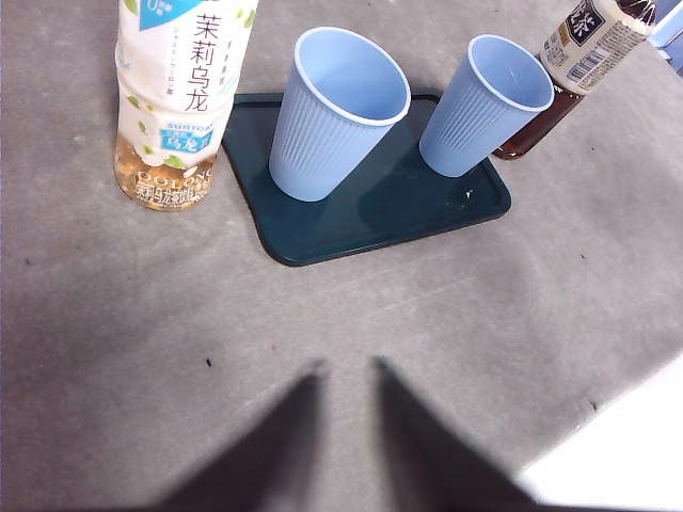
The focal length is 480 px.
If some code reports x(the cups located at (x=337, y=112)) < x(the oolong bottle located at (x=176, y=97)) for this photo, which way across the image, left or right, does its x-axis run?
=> left
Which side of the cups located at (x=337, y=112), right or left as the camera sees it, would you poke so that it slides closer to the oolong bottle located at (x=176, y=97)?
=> right
